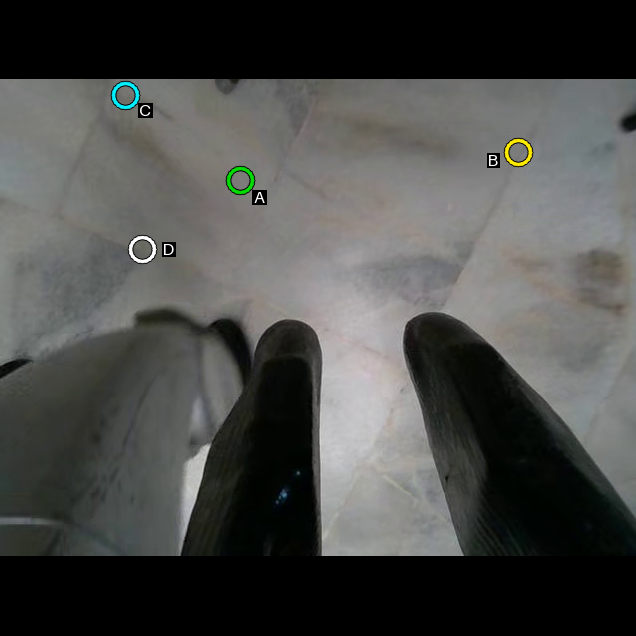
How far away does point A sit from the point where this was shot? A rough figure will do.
~608 millimetres
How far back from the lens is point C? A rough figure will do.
~592 millimetres
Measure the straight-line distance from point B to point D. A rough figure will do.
~605 millimetres
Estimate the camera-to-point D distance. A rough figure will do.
~604 millimetres
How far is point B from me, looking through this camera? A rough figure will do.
~635 millimetres
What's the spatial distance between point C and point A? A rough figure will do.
~209 millimetres
